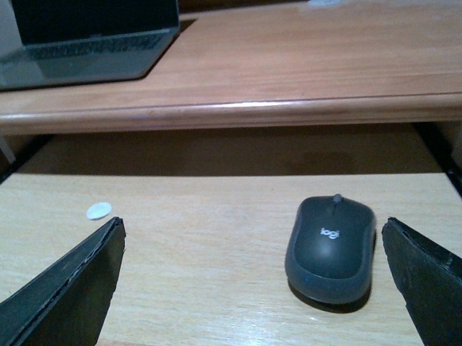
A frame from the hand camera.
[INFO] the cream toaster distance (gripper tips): cream toaster not found
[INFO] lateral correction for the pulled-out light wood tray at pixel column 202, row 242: left
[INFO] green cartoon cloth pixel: not in this picture
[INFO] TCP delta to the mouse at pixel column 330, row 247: right 61 millimeters, down 85 millimeters, forward 75 millimeters
